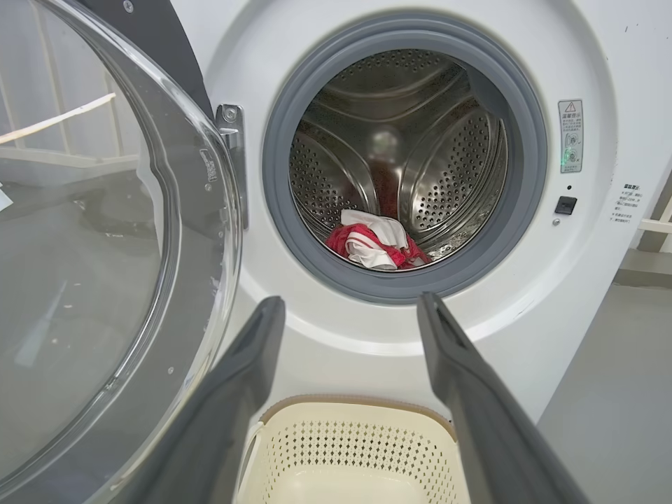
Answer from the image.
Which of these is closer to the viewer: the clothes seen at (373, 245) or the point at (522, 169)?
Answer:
the point at (522, 169)
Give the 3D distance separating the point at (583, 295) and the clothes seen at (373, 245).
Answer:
11.1 in
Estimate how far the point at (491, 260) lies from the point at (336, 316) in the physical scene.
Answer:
8.3 in
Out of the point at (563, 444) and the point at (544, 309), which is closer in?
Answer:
the point at (544, 309)
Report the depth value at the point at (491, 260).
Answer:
16.1 in
